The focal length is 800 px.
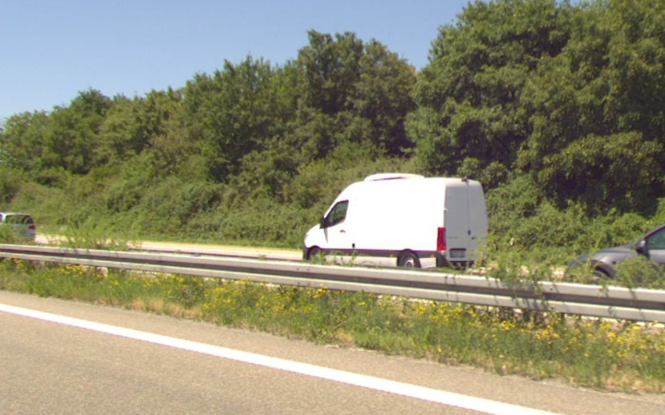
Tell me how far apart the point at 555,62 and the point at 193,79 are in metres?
41.7

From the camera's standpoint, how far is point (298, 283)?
11.3 metres

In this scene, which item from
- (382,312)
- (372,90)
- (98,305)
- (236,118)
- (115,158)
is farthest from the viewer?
(115,158)

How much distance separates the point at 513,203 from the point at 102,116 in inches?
2787

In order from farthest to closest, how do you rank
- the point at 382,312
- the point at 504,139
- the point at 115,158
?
1. the point at 115,158
2. the point at 504,139
3. the point at 382,312

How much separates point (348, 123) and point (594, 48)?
21.6 meters

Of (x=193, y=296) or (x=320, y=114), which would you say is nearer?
(x=193, y=296)

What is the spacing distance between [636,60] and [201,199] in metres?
33.1

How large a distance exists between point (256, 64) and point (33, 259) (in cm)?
4303

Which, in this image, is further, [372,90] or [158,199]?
[158,199]

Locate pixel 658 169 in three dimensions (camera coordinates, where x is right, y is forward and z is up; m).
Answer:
(13.59, 31.97, 1.54)

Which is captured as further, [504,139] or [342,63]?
[342,63]

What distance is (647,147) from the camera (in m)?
31.9

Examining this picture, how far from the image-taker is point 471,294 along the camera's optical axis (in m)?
9.02

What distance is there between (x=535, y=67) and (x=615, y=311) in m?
33.7

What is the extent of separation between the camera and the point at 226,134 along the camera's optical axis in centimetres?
5831

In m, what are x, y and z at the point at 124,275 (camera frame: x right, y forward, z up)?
(-3.75, 15.23, -1.21)

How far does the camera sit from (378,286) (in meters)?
10.1

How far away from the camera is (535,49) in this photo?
39.7 meters

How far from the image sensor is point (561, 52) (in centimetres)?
3520

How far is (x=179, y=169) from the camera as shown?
6260cm

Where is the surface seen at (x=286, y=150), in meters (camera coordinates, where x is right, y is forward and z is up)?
(-2.83, 52.54, 3.63)

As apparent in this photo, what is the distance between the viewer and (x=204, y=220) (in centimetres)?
5480
